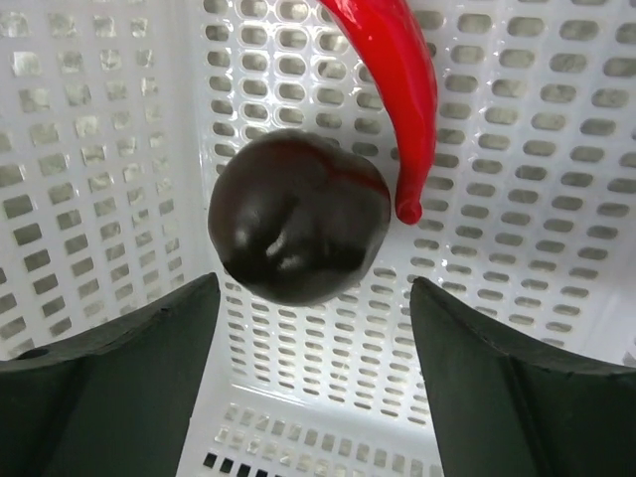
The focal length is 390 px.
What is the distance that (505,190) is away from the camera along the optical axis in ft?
0.494

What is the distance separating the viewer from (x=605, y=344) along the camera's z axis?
16.4cm

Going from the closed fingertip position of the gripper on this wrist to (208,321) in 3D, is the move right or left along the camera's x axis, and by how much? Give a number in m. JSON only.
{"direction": "left", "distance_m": 0.036}

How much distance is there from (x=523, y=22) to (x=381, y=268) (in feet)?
0.356

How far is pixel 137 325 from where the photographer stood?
0.308ft

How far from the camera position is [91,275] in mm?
154

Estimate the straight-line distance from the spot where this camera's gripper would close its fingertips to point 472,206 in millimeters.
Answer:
72

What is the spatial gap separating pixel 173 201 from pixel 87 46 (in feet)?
0.231

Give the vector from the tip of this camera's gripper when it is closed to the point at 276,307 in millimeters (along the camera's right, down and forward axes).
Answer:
(-21, 20, 62)

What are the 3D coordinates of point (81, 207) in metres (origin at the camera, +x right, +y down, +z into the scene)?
(-0.090, -0.011, 0.142)

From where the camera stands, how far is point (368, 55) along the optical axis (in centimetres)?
11.9

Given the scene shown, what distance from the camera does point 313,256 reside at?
12.4 cm

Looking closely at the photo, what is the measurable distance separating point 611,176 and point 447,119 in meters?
0.062

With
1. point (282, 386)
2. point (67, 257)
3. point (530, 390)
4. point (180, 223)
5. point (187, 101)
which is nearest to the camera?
point (530, 390)

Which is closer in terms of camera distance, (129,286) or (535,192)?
(535,192)

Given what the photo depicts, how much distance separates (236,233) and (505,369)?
0.087 meters

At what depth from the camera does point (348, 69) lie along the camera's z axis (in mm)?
146

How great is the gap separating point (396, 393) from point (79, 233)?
0.573 ft

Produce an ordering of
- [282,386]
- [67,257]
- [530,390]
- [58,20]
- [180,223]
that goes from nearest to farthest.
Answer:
[530,390]
[58,20]
[67,257]
[180,223]
[282,386]

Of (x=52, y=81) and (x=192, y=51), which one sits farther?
(x=192, y=51)

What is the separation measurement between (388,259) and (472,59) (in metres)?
0.088

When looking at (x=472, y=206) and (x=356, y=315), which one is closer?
(x=472, y=206)

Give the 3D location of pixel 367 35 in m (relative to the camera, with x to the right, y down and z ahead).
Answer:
(0.012, -0.059, 0.114)

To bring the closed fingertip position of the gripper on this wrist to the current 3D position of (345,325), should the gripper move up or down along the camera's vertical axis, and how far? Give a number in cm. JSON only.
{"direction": "down", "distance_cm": 2.8}

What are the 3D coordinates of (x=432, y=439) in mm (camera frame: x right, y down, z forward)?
(62, 118, 226)

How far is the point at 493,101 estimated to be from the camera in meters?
0.138

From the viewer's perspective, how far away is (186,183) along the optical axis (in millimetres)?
181
